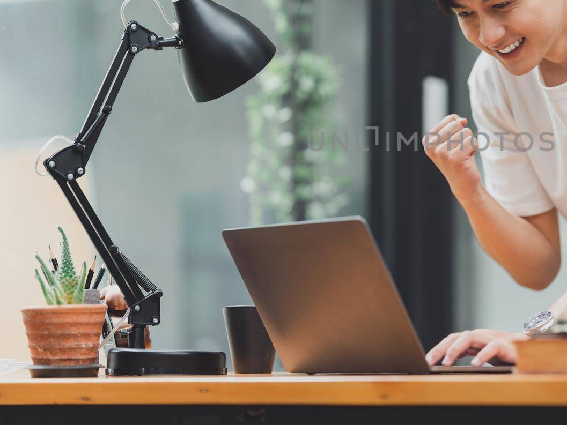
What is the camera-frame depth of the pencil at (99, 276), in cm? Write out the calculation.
Opposite edges: (104, 266), (94, 289)
Actual size across the view ≈ 4.0 cm
Size in pixels = √((104 - 94)² + (289 - 266)²) = 25 px
Focal length ≈ 2920 px
Distance from the camera = focal length · actual size / size in pixels = 2920 · 4.0 / 25 = 467.2 cm
